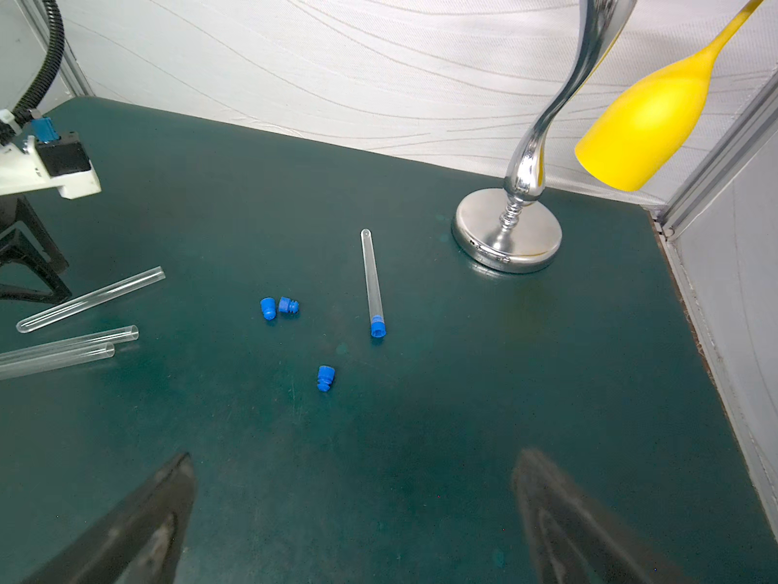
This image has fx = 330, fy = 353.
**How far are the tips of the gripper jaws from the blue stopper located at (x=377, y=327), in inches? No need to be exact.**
approx. 11in

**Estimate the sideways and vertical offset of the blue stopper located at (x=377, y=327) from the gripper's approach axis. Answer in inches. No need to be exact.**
1in right, then 4in down

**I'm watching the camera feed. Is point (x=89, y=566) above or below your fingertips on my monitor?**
below

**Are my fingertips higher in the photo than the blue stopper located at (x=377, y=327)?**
no

